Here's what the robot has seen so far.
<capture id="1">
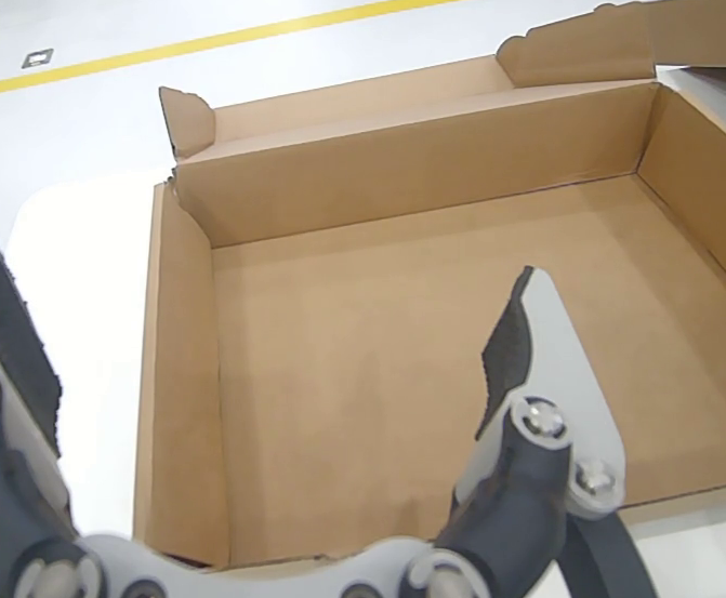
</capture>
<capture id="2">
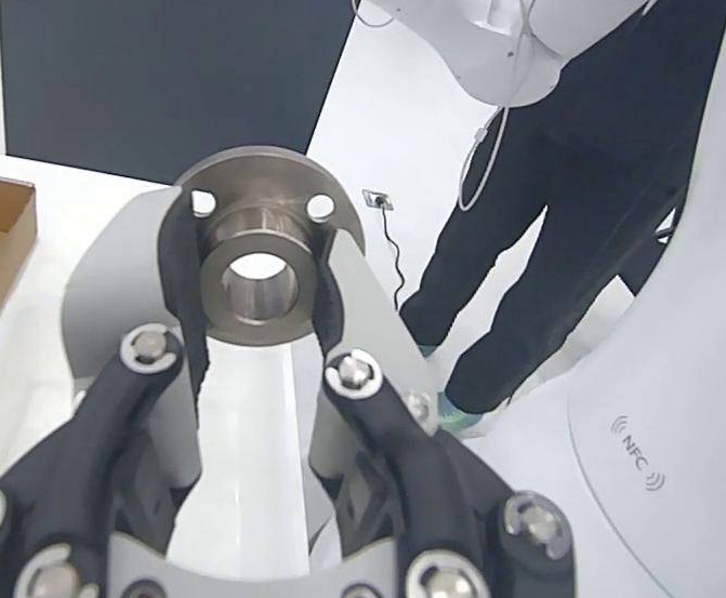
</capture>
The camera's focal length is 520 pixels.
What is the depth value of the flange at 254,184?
13 cm.
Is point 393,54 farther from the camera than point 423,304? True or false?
True.
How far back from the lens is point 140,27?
98 cm.
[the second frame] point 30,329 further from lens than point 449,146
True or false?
False.
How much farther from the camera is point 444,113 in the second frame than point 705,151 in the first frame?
305 cm.
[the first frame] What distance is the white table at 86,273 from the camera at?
35 cm.
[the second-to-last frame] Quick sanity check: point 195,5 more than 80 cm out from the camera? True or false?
True.
